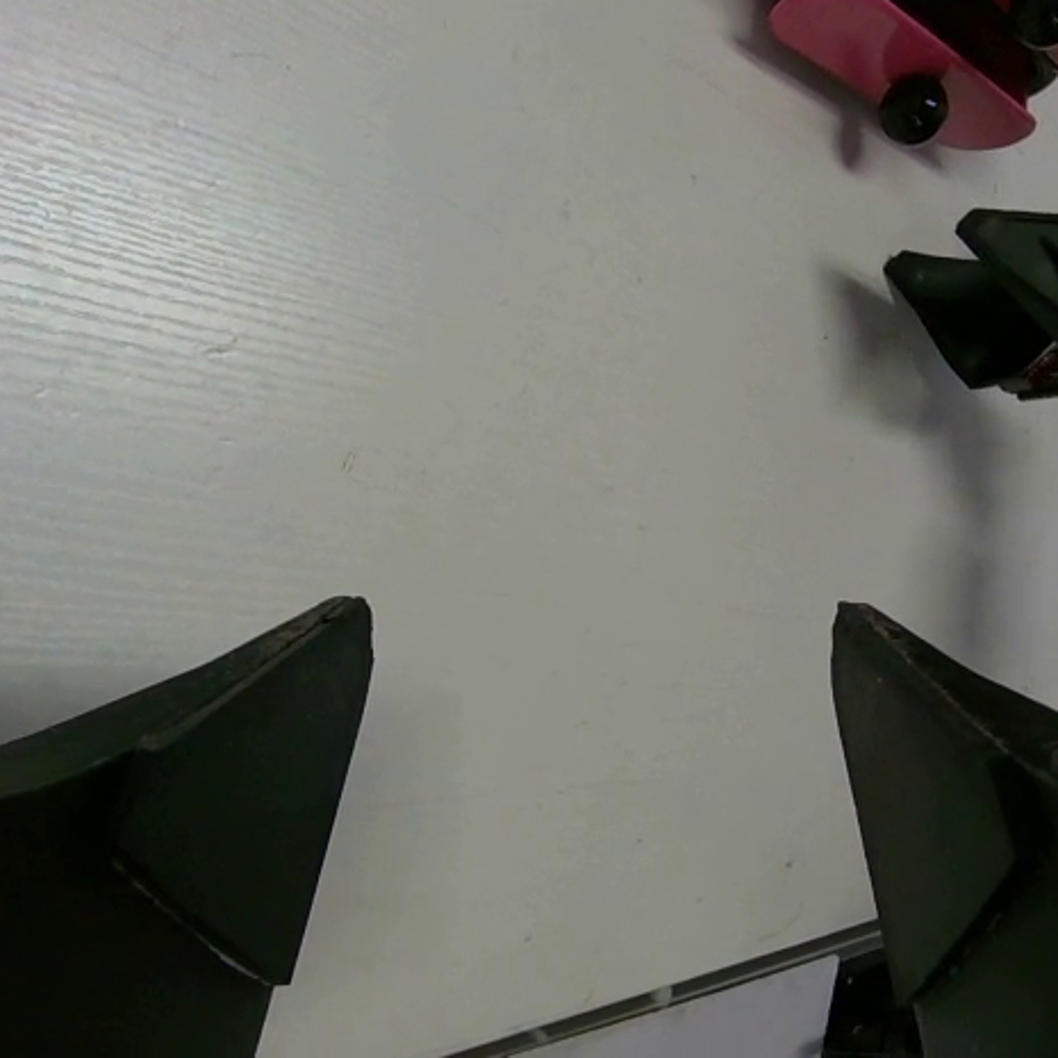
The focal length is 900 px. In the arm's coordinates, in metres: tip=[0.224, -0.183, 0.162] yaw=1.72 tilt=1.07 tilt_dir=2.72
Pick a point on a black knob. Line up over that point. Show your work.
Black knob: at (915, 103)
Going straight down, the gripper lands at: (250, 558)
Offset right in the image ≈ 0.278 m
Offset up in the image ≈ 0.191 m
Image right, in the arm's axes = (cos(yaw), sin(yaw)) = (cos(1.72), sin(1.72)) = (-0.149, 0.989)
Image up, in the arm's axes = (-sin(yaw), cos(yaw)) = (-0.989, -0.149)
Move = offset right × image right + offset up × image up = 0.278 × (-0.149, 0.989) + 0.191 × (-0.989, -0.149) = (-0.230, 0.246) m
New position = tip + move = (0.224, -0.183) + (-0.230, 0.246) = (-0.006, 0.063) m
Distance to move = √((-0.230)² + 0.246²) = 0.337 m
Already lined up (within 0.02 m)? 0.337 ≥ 0.02, so no
